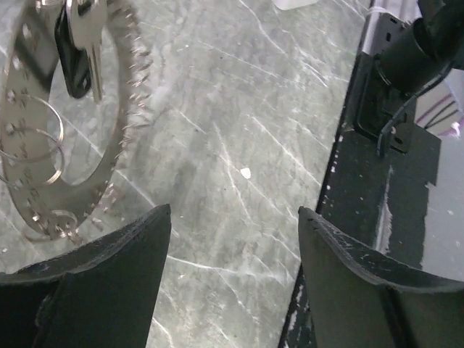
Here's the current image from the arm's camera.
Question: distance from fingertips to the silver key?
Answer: 100 millimetres

